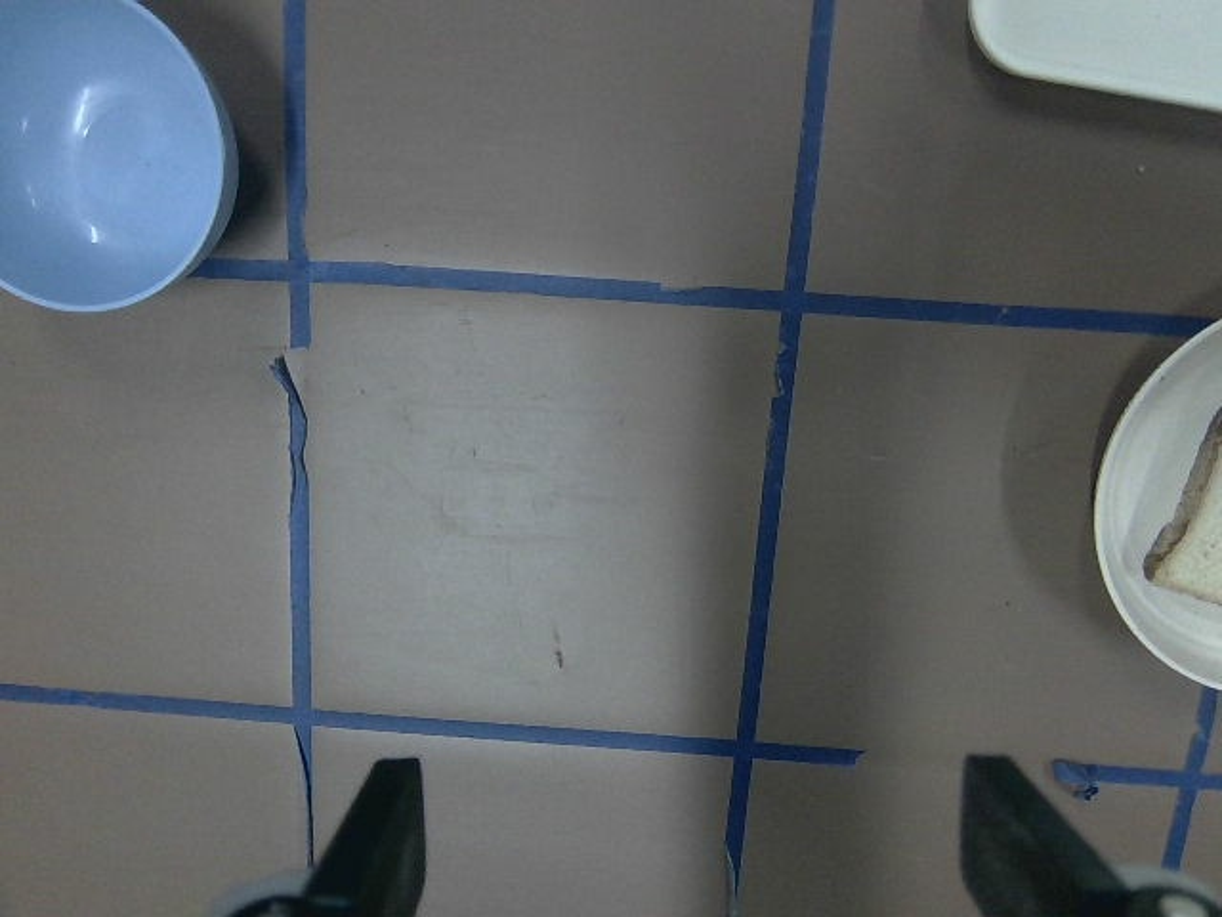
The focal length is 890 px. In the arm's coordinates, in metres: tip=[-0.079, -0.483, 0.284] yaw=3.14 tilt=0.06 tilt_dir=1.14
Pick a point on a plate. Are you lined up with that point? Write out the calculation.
Plate: at (1165, 421)
Spot straight below the gripper: (658, 480)
Offset right in the picture ≈ 0.246 m
Offset up in the picture ≈ 0.025 m
Picture right, in the arm's axes = (cos(yaw), sin(yaw)) = (cos(3.14), sin(3.14)) = (-1.000, 0.002)
Picture up, in the arm's axes = (-sin(yaw), cos(yaw)) = (-0.002, -1.000)
Move = offset right × picture right + offset up × picture up = 0.246 × (-1.000, 0.002) + 0.025 × (-0.002, -1.000) = (-0.246, -0.025) m
Target = tip + move = (-0.079, -0.483) + (-0.246, -0.025) = (-0.325, -0.508) m
Distance to move = √((-0.246)² + (-0.025)²) = 0.247 m
Lined up (within 0.02 m)? 0.247 ≥ 0.02, so no
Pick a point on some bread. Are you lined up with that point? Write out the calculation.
Bread: at (1186, 554)
Spot straight below the gripper: (658, 480)
Offset right in the picture ≈ 0.253 m
Offset up in the picture ≈ -0.039 m
Picture right, in the arm's axes = (cos(yaw), sin(yaw)) = (cos(3.14), sin(3.14)) = (-1.000, 0.002)
Picture up, in the arm's axes = (-sin(yaw), cos(yaw)) = (-0.002, -1.000)
Move = offset right × picture right + offset up × picture up = 0.253 × (-1.000, 0.002) + (-0.039) × (-0.002, -1.000) = (-0.253, 0.040) m
Target = tip + move = (-0.079, -0.483) + (-0.253, 0.040) = (-0.332, -0.443) m
Distance to move = √((-0.253)² + 0.040²) = 0.256 m
Lined up (within 0.02 m)? 0.256 ≥ 0.02, so no
